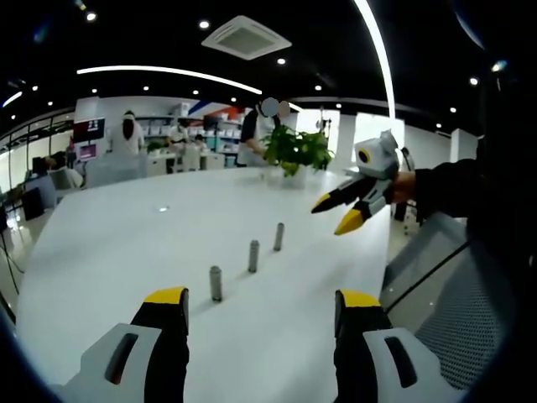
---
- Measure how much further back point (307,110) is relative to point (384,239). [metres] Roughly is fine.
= 4.7
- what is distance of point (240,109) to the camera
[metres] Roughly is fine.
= 5.3
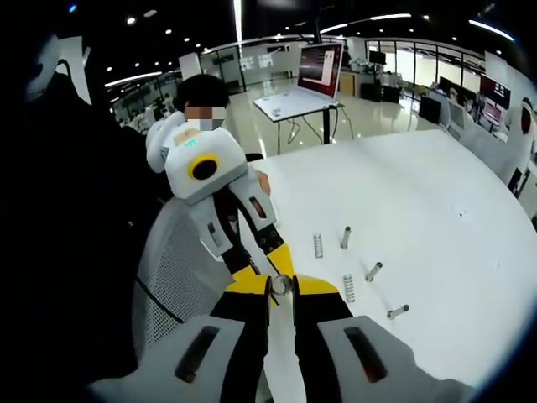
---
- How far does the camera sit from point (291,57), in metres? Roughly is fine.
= 4.5
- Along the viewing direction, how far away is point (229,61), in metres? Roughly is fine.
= 4.5
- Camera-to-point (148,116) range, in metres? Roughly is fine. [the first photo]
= 3.9
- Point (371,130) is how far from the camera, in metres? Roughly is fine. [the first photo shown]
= 4.2
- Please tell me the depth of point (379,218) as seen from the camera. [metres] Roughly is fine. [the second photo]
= 0.4
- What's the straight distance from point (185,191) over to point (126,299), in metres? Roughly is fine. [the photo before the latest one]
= 0.6
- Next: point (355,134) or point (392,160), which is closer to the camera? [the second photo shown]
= point (392,160)
